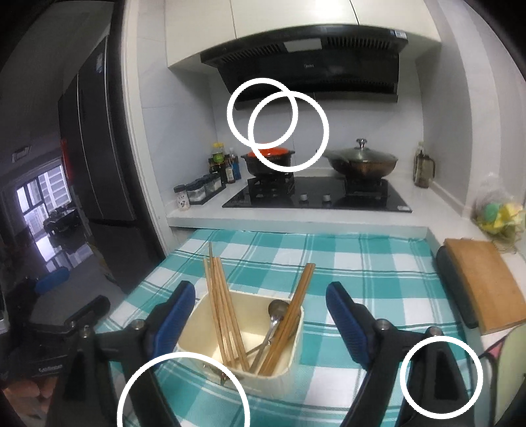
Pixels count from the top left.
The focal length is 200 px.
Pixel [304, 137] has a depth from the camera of 103.0cm.
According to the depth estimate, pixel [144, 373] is 5.1cm from the camera.
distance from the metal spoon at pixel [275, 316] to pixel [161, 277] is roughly 42.4cm
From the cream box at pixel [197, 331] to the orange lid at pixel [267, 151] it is 75.5cm.
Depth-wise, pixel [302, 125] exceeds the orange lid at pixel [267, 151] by 16.4cm.
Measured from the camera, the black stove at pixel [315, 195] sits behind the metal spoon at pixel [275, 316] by 51.7cm.
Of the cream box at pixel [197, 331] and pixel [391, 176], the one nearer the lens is the cream box at pixel [197, 331].
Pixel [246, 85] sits 82.9cm from the camera.
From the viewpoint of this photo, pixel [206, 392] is 24.9cm away.
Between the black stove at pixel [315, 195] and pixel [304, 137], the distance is 44.2cm.
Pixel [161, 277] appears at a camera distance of 55.1cm.
